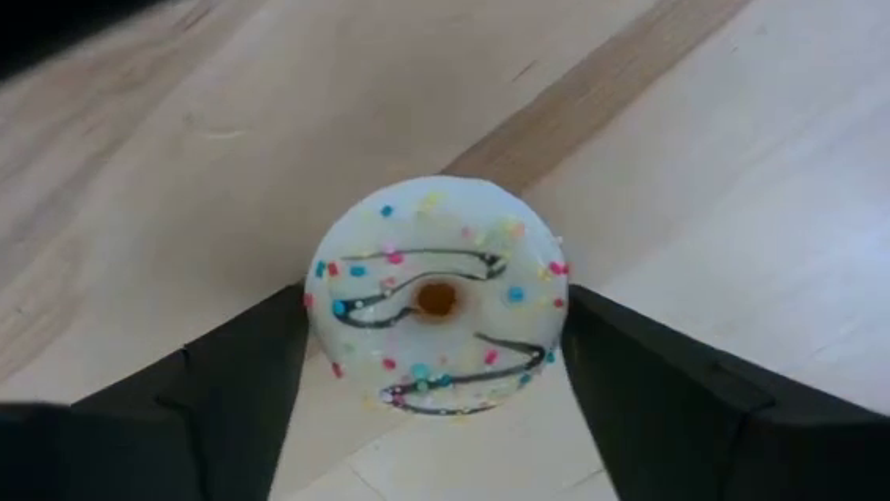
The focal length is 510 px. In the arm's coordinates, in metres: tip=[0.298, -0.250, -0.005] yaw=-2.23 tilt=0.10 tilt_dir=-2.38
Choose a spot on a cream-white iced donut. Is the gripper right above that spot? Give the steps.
Cream-white iced donut: pixel (437, 312)
Going straight down, the gripper lands at: (436, 311)
Offset right in the image ≈ -0.003 m
Offset up in the image ≈ 0.008 m
Image right, in the arm's axes = (cos(yaw), sin(yaw)) = (cos(-2.23), sin(-2.23)) = (-0.612, -0.790)
Image up, in the arm's axes = (-sin(yaw), cos(yaw)) = (0.790, -0.612)
Move = offset right × image right + offset up × image up = -0.003 × (-0.612, -0.790) + 0.008 × (0.790, -0.612) = (0.008, -0.003) m
Goal = tip + move = (0.298, -0.250) + (0.008, -0.003) = (0.306, -0.253) m
Distance to move = √(0.008² + (-0.003)²) = 0.009 m
Lined up (within 0.02 m)? 0.009 < 0.02, so yes
